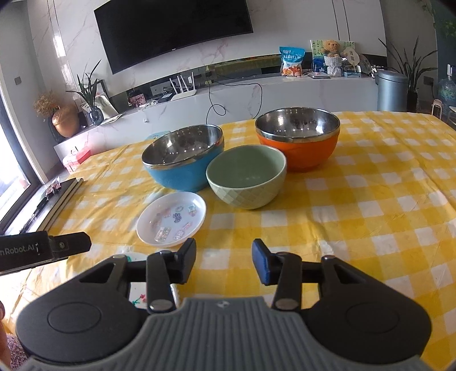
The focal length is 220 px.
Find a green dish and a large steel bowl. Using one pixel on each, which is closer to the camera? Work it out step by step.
Green dish: pixel (246, 177), depth ≈ 29.0 cm
Large steel bowl: pixel (185, 144), depth ≈ 33.9 cm
Compare the depths: 29.0 < 33.9
Answer: green dish
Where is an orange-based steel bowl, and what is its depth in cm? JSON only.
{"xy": [299, 129], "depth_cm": 31.5}
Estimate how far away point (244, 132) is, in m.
0.453
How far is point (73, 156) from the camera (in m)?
1.560
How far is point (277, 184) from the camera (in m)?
0.229
